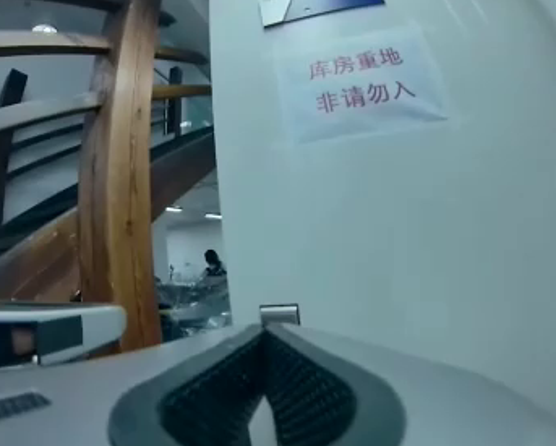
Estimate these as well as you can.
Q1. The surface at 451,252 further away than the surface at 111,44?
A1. No

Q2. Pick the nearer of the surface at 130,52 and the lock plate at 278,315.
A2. The lock plate at 278,315

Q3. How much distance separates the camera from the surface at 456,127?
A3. About 0.359 m

